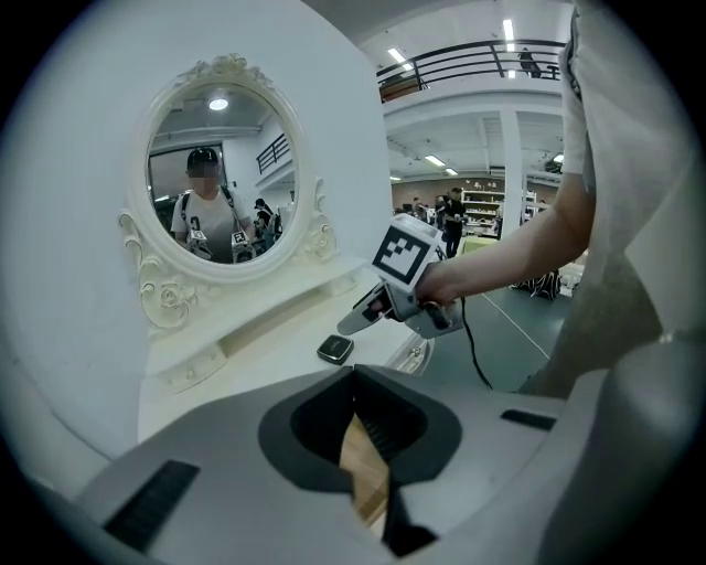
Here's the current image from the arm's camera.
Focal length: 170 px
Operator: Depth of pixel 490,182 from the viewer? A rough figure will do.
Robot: About 150 in.
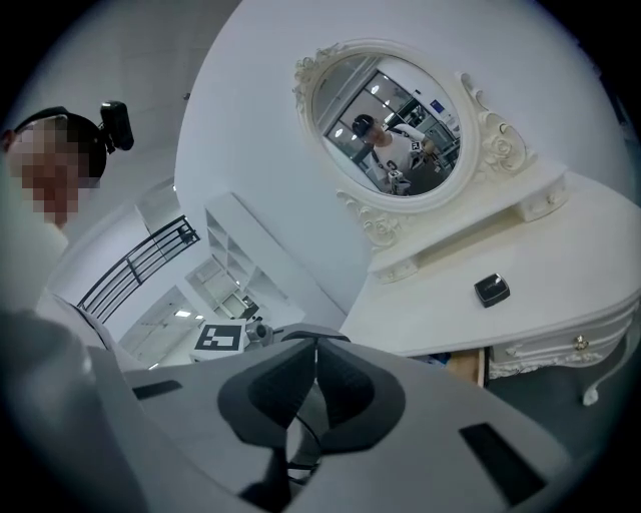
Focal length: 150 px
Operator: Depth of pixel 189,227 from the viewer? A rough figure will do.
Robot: About 106 in.
